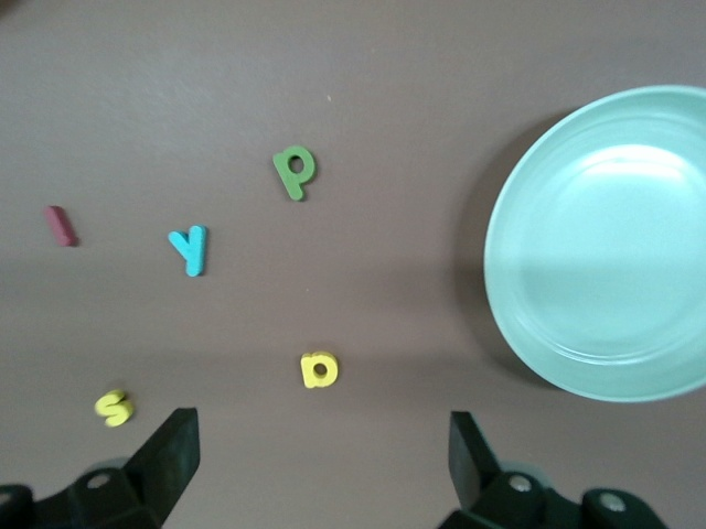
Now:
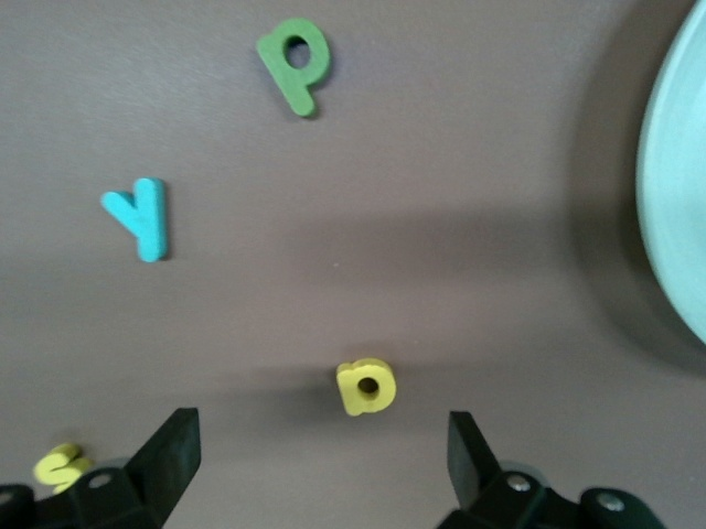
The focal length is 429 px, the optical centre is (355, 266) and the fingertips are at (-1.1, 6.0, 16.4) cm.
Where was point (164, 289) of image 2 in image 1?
[198, 294]
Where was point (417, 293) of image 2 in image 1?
[356, 313]
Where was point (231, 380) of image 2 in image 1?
[233, 357]
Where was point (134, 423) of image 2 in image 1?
[165, 380]
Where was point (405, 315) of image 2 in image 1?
[348, 326]
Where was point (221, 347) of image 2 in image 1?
[229, 335]
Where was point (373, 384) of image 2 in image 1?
[323, 368]
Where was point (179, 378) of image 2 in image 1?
[199, 353]
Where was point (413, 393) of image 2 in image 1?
[348, 377]
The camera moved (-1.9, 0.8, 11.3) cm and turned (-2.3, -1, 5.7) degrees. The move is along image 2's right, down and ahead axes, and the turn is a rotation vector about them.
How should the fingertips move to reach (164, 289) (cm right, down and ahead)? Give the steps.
Match in image 1: (198, 294)
Lens distortion: small
Corrected for the turn = (198, 294) rotated by (2.3, 1, -5.7) degrees = (209, 292)
Shift in x = 209 - 164 = 45 px
Pixels from centre = 209 - 355 = -146 px
Depth = (focal length · move right - pixels from centre · move ahead) / shift = (429 · (-1.9) - (-146) · 11.3) / 45 = (-815.1 - (-1649.8)) / 45 = 834.7 / 45 = 18.5 cm
Right of the camera = (x - centre x) · depth / focal length = (164 - 355) · 18.5 / 429 = -8.2 cm
Down from the camera = (y - centre y) · depth / focal length = (289 - 266) · 18.5 / 429 = 1.0 cm
From the fingertips = (right, down, depth) - fingertips = (-8.2, 1.0, 18.5) - (-1.1, 6.0, 16.4) = (-7.1, -5.0, 2.1) cm
Would closing now pinch that exact spot? no
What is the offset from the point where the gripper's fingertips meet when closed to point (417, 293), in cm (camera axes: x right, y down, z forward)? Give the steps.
Match in image 1: (356, 313)
Lens distortion: small
Corrected for the turn = (356, 313) rotated by (2.3, 1, -5.7) degrees = (367, 295)
Shift in x = 367 - 417 = -50 px
Pixels from centre = 367 - 355 = 12 px
Depth = (focal length · move right - pixels from centre · move ahead) / shift = (429 · (-1.9) - 12 · 11.3) / (-50) = (-815.1 - 135.6) / (-50) = -950.7 / (-50) = 19.0 cm
Right of the camera = (x - centre x) · depth / focal length = (417 - 355) · 19.0 / 429 = 2.7 cm
Down from the camera = (y - centre y) · depth / focal length = (293 - 266) · 19.0 / 429 = 1.2 cm
From the fingertips = (right, down, depth) - fingertips = (2.7, 1.2, 19.0) - (-1.1, 6.0, 16.4) = (3.8, -4.8, 2.6) cm
Would closing now pinch that exact spot? no
